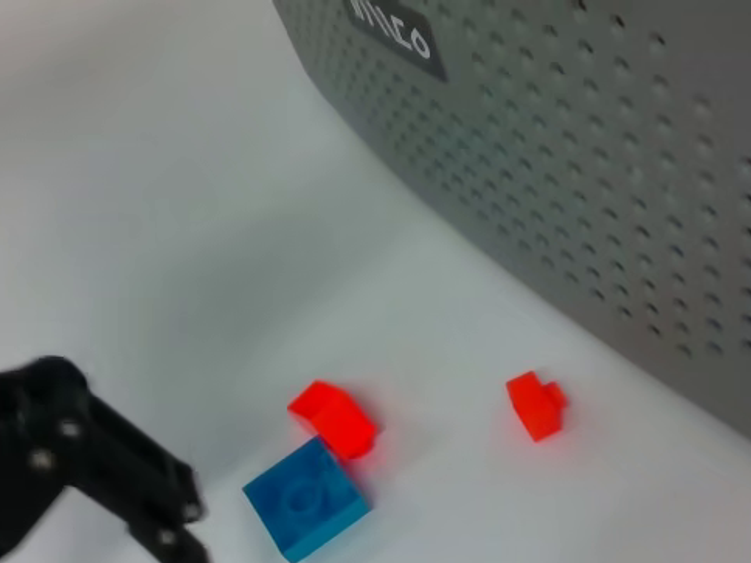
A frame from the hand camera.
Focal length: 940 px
Q1. Any idea how wide the bright red block seen at (334, 416) is? Use inches.
A1. roughly 0.7 inches

Q2. In terms of depth, which comes first from the camera: the storage bin or the bright red block seen at (334, 416)?
A2. the storage bin

Q3. From where this photo was taken, how far away is the blue block seen at (306, 497)? Use inches.
A3. roughly 12.3 inches

